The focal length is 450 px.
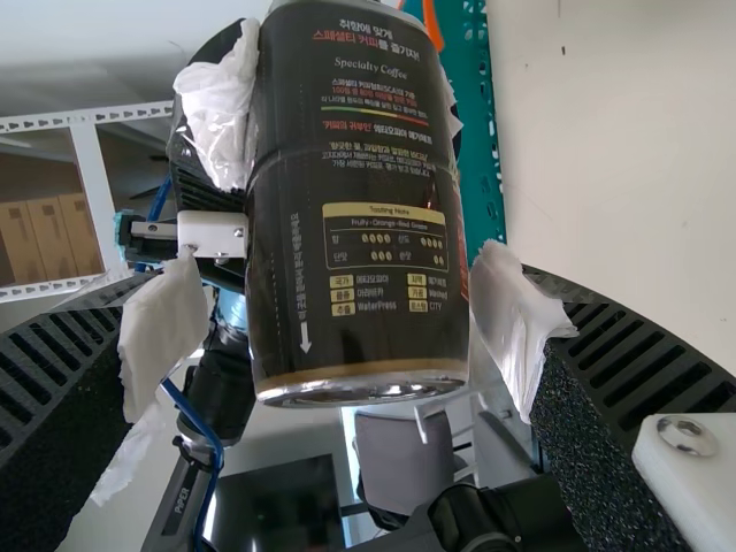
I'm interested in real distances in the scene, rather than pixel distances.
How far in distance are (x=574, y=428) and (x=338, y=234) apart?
0.185ft

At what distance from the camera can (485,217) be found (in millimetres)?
514

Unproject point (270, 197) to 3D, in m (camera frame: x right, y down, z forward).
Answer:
(-0.021, -0.017, 0.099)

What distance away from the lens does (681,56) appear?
26.2 centimetres

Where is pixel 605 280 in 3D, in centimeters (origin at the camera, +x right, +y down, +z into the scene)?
(19.3, 0.4, 36.7)

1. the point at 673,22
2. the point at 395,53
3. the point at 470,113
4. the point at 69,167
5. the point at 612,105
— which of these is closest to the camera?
the point at 395,53

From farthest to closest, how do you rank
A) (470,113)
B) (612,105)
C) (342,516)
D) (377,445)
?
(342,516), (377,445), (470,113), (612,105)

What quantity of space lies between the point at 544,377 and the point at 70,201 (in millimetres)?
1185

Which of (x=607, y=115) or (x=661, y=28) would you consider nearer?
(x=661, y=28)

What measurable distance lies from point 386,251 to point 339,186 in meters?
0.02

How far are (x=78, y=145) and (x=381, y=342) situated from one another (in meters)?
1.12

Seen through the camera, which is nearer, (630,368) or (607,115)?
(630,368)

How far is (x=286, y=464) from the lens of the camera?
2.51m

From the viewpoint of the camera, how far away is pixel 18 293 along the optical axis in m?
0.99

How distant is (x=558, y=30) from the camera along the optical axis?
36.9cm

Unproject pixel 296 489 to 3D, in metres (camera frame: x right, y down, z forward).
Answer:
(-0.409, 1.197, 2.515)

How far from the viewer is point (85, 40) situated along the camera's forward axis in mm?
846

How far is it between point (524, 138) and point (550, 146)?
0.150 feet

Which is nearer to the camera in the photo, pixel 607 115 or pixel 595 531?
pixel 595 531

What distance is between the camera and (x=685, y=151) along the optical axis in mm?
271

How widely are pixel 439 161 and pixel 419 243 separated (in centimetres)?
2.2

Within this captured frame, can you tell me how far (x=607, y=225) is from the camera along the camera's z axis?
35.3cm

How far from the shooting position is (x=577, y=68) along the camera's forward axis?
1.159 feet
